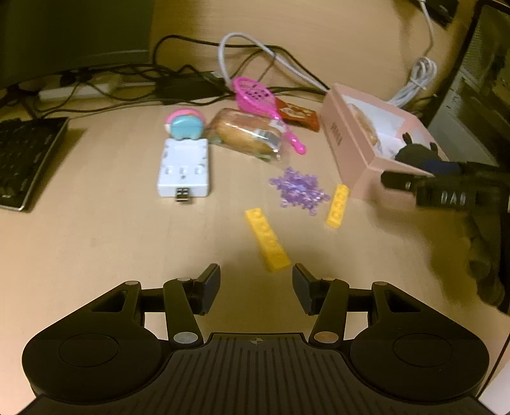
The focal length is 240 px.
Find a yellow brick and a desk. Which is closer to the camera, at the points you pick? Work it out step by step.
Yellow brick: pixel (267, 243), depth ≈ 20.4 cm
Desk: pixel (112, 242), depth ≈ 18.1 cm
Comparison: 18.1 < 20.4
Closer to the camera: desk
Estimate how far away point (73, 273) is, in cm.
15.4
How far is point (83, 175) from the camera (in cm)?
21.7
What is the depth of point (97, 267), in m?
0.163
